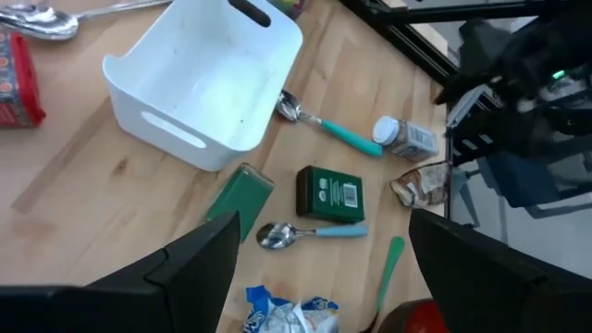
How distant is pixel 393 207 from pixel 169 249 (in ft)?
1.36

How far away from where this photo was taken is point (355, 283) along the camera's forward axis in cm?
36.7

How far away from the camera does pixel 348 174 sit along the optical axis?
1.396ft

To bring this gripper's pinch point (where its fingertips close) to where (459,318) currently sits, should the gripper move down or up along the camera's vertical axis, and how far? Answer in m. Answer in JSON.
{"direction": "down", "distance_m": 0.021}

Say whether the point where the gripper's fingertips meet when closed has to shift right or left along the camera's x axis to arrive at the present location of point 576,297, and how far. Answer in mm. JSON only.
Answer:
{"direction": "right", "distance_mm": 37}

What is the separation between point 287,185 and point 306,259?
0.295ft

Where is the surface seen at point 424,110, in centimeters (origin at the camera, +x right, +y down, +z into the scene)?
(24.8, -11.6, 58.9)

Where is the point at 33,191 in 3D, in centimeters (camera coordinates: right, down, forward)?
(-21.6, 1.8, 24.2)

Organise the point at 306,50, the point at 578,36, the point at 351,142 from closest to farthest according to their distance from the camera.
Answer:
1. the point at 578,36
2. the point at 351,142
3. the point at 306,50

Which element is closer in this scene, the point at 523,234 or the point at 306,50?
the point at 306,50

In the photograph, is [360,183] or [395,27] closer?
[360,183]

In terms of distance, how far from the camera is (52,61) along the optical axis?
0.28 metres

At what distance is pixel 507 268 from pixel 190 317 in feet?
0.23

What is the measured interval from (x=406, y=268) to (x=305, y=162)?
20.7 cm

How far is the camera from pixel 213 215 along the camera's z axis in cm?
26.8

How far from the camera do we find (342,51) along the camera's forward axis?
0.52m

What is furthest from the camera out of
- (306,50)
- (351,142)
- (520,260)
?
(306,50)

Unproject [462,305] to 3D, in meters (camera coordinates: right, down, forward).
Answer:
(0.043, 0.036, 0.079)

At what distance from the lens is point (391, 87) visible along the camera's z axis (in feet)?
1.83

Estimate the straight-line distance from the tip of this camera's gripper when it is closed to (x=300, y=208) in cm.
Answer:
24.5

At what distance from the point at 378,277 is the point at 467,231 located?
0.33m

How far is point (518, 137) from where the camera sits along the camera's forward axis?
12.25 inches

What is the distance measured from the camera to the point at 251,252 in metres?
0.32

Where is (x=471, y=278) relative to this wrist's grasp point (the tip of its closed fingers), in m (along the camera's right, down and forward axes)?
(0.033, 0.009, -0.035)

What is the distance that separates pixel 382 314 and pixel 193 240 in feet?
1.17

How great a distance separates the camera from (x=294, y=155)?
1.275 feet

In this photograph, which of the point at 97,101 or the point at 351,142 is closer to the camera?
the point at 97,101
